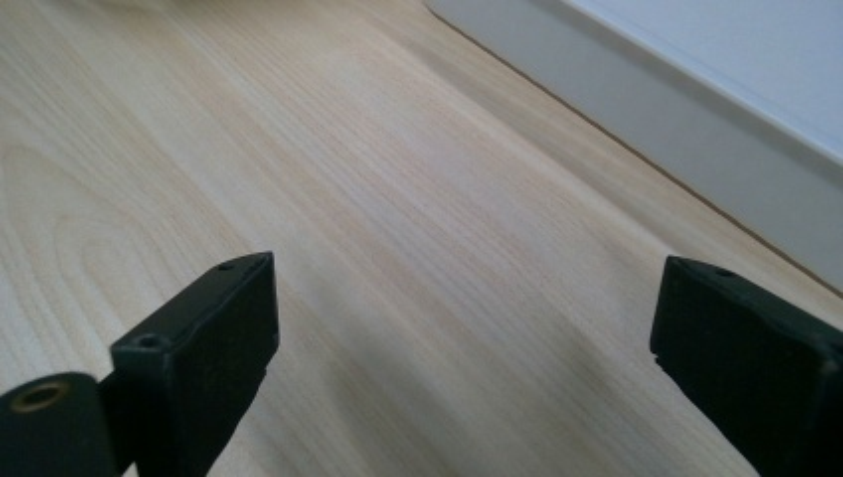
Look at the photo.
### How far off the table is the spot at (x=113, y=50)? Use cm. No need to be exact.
about 0 cm

